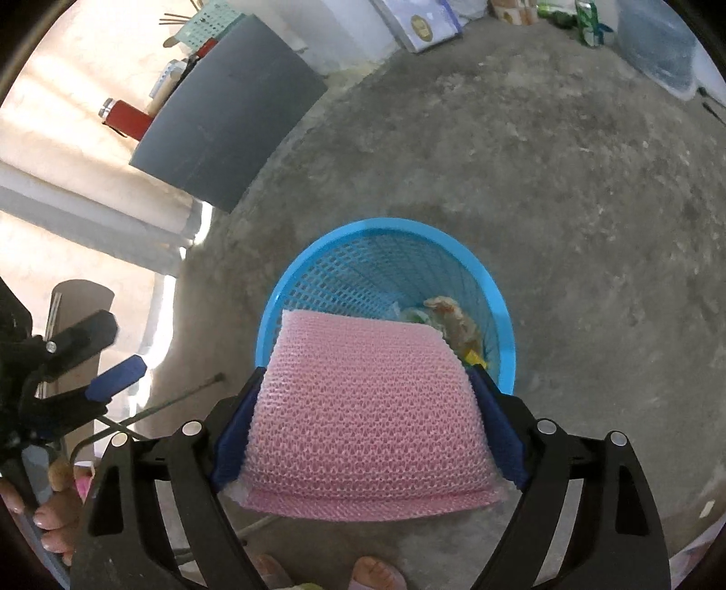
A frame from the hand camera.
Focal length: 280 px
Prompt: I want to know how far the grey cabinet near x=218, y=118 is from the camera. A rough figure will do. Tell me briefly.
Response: It's about 556 millimeters away.

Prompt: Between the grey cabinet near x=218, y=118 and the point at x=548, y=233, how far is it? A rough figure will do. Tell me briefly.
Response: Somewhere around 810 millimeters.

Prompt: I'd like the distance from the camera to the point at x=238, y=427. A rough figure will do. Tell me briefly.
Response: The point at x=238, y=427 sits about 70 millimeters away.

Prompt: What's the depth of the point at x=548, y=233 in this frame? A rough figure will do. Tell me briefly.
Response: 352 millimeters.

